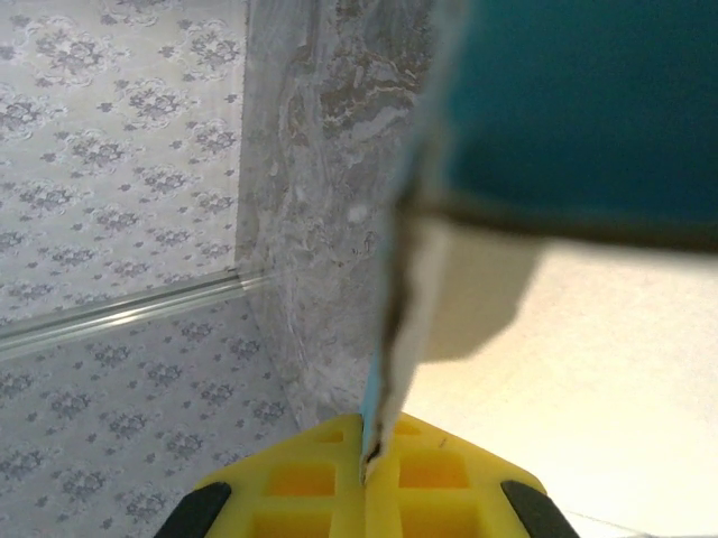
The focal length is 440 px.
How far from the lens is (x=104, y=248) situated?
0.604m

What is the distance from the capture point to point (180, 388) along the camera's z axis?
2.228ft

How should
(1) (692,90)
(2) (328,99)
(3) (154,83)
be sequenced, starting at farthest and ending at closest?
1. (3) (154,83)
2. (2) (328,99)
3. (1) (692,90)

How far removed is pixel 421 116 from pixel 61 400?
66.5cm

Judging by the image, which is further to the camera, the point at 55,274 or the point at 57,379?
the point at 57,379

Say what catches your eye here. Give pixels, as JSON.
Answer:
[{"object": "paper box", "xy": [583, 370]}]

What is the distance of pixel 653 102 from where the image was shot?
119 mm

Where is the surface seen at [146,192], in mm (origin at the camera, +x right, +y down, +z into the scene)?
(-275, -99, 559)

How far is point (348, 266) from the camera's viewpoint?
0.372m

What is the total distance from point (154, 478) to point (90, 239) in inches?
13.36

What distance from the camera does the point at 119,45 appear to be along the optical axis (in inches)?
15.97

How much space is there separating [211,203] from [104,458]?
38.5cm

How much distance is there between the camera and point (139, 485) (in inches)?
23.37

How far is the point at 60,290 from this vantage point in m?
0.631

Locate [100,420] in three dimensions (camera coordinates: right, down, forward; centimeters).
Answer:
(-37.5, 21.9, 62.6)

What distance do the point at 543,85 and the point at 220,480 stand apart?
0.133 meters

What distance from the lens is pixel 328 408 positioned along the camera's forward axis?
51.4 cm

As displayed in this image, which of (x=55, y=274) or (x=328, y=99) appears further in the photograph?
(x=55, y=274)
